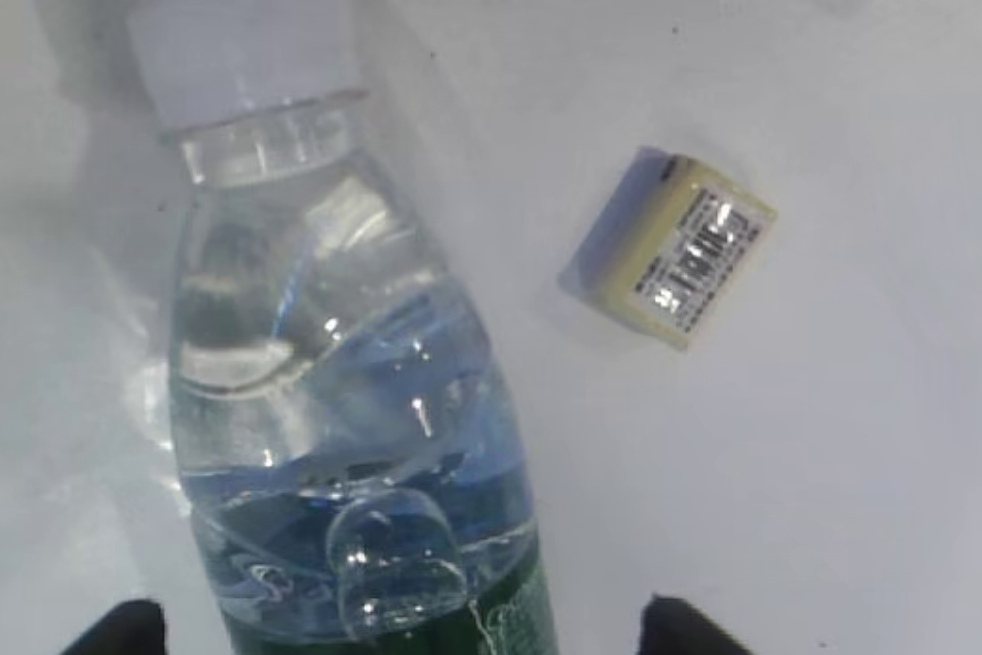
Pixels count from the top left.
How much does the small eraser seen at <701, 225> measure along its longest side (inches)? Tell me briefly.
Answer:
It measures roughly 1.3 inches.
how wide the small eraser seen at <701, 225> is (inches)? Tell me briefly.
Answer:
It measures about 0.9 inches.
Which one is more in the foreground, the small eraser seen at <701, 225> or the bottle seen at <350, 452>? Tell me briefly.
Answer:
The bottle is the nearer one.
